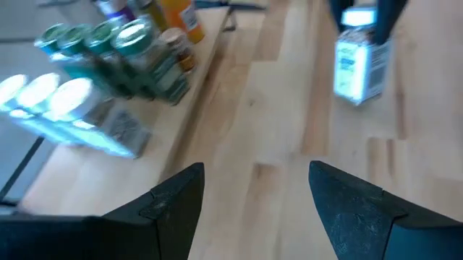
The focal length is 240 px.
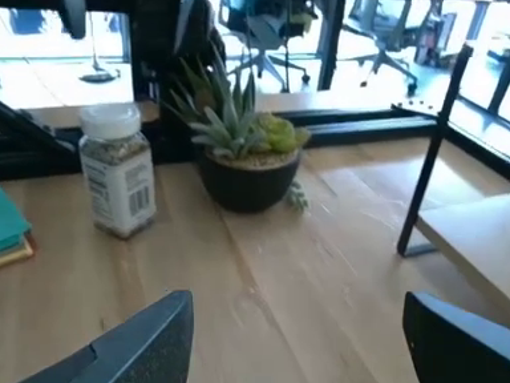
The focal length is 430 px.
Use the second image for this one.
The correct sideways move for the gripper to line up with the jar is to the left.
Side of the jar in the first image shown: left.
